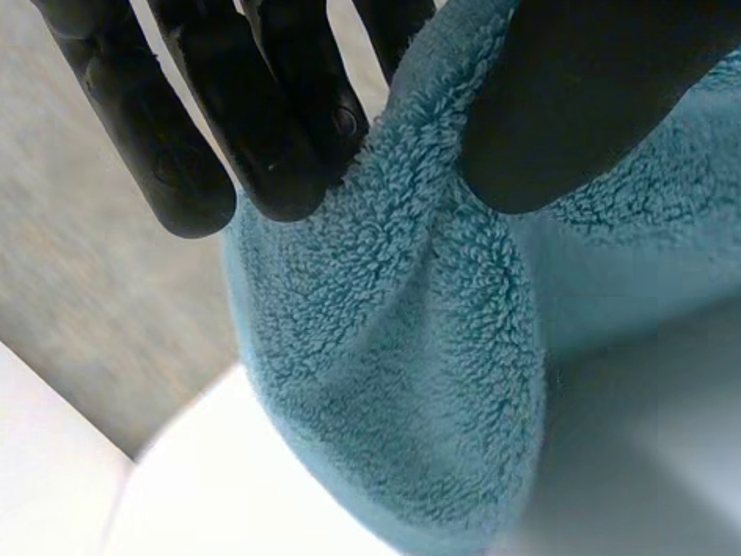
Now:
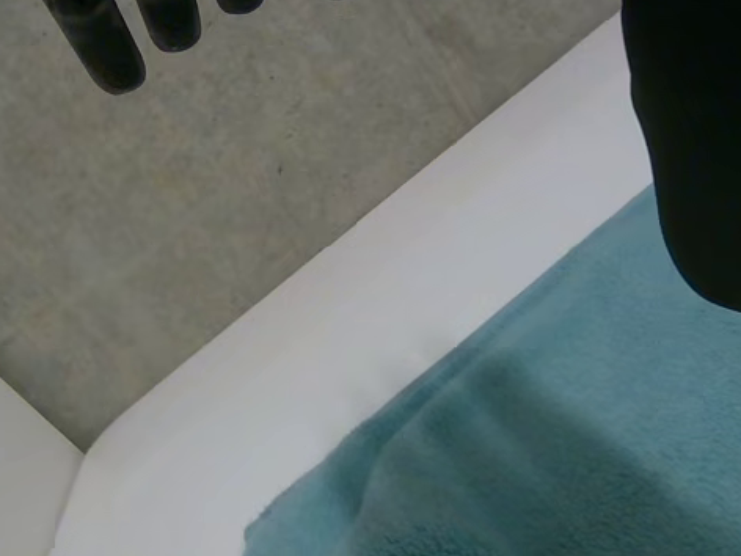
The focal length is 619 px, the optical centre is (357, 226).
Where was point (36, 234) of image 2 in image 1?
[81, 243]
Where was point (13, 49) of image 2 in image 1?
[52, 58]
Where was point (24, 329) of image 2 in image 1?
[72, 337]
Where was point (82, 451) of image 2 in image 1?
[131, 459]
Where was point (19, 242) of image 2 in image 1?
[64, 252]
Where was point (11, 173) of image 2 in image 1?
[55, 183]
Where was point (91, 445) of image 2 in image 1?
[141, 452]
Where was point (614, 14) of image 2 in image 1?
out of view
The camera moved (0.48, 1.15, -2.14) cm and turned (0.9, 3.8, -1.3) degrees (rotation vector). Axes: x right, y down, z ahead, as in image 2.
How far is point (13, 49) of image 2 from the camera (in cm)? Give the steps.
Match in image 1: (52, 58)
Lens distortion: small
Without the rotation = (52, 58) rotated by (-0.9, -3.8, 1.3) degrees = (5, 55)
Disparity in x = 5 - 13 = -8 px, too small to triangulate
Estimated depth ≈ 58.6 cm
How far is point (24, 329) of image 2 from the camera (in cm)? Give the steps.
Match in image 1: (72, 337)
Lens distortion: small
Without the rotation = (72, 337) rotated by (-0.9, -3.8, 1.3) degrees = (17, 344)
Disparity in y = 344 - 329 = 15 px
Pixels from centre = 344 - 226 = 118 px
Depth = (focal length · move down - pixels from centre · move ahead) / disparity = (619 · 1.15 - 118 · (-2.14)) / 15 = (711.85 - (-252.52)) / 15 = 964.37 / 15 = 64.3 cm
